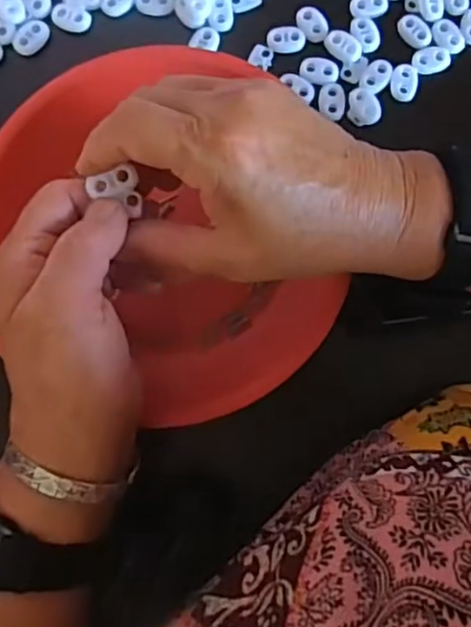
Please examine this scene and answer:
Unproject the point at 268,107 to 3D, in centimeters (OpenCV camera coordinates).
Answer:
(1.3, -8.2, 24.8)

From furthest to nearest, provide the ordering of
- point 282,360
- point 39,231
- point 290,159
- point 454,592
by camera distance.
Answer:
point 282,360
point 39,231
point 290,159
point 454,592

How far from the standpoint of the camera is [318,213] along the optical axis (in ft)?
0.82

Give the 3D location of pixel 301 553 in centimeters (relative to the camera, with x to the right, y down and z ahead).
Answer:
(2.7, 9.2, 26.6)

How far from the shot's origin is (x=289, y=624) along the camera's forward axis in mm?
246

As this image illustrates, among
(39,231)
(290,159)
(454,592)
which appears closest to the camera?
(454,592)

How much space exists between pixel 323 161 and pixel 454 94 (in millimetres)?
151

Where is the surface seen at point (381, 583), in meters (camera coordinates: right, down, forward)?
(0.051, 0.092, 0.233)

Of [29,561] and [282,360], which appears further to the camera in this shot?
[282,360]

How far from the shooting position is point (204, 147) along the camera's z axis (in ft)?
0.77

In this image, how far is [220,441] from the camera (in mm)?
404

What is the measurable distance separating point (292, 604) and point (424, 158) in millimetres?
187

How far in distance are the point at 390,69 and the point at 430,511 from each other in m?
0.24

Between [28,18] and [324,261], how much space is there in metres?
0.24

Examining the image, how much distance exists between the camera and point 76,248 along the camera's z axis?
0.861ft

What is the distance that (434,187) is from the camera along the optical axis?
26.8 centimetres

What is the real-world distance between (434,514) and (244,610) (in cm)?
8.3

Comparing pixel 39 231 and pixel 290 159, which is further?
pixel 39 231

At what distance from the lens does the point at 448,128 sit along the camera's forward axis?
13.82 inches

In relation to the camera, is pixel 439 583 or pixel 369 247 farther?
pixel 369 247

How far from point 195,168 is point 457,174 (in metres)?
0.12

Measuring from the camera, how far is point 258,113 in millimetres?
242

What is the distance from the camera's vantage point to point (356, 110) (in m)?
0.35
